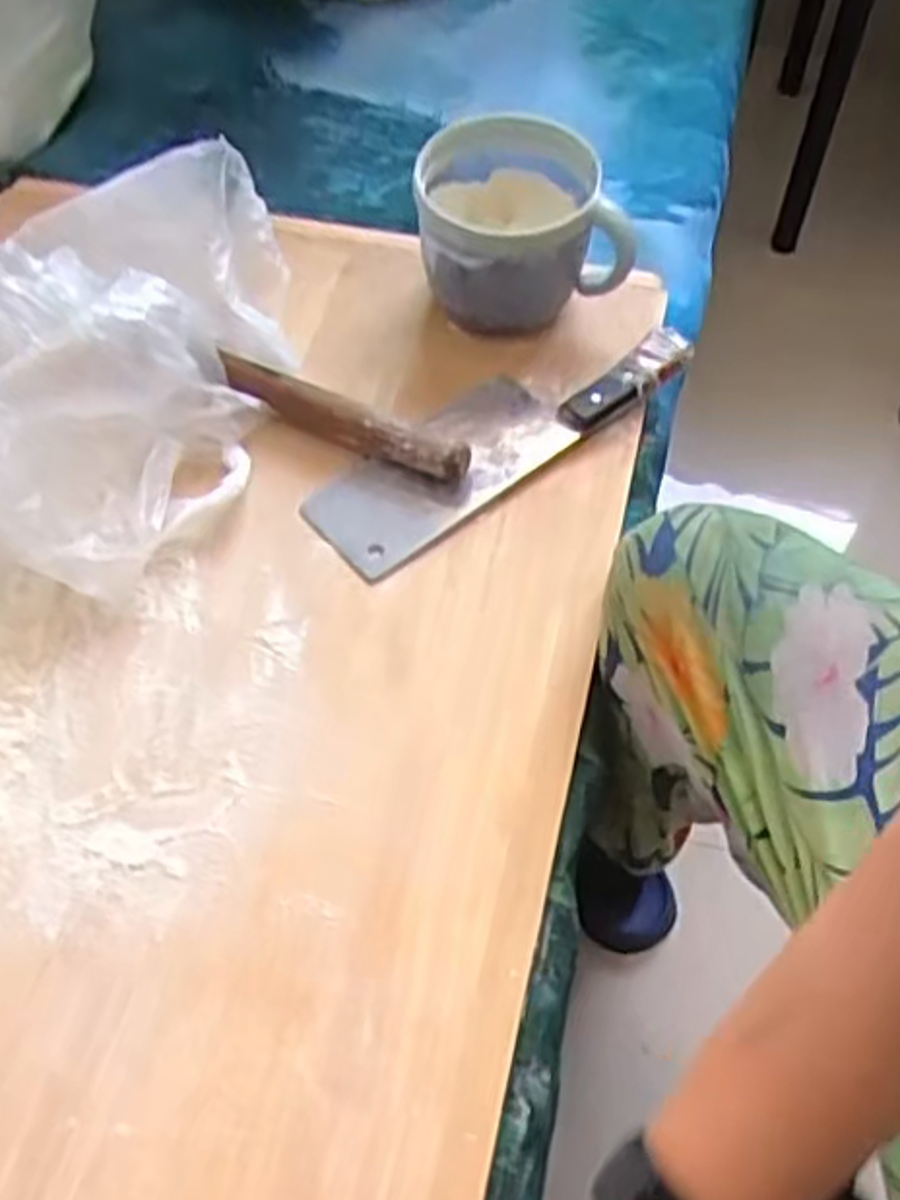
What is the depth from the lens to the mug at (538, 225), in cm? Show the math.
Edge pixels: (515, 112), (515, 336)
Physical span parallel to the image plane ≈ 14.9 cm
Span in pixels = 336 - 112 = 224 px
Focal length ≈ 1100 px
Depth = focal length * physical span / span in pixels = 1100 * 14.9 / 224 = 73.2 cm
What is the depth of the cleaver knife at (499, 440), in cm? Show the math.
Edge pixels: (333, 550), (671, 328)
Physical span parallel to the image plane ≈ 25.7 cm
Span in pixels = sqrt((671 - 333)^2 + (550 - 328)^2) = 404 px
Depth = focal length * physical span / span in pixels = 1100 * 25.7 / 404 = 70.0 cm
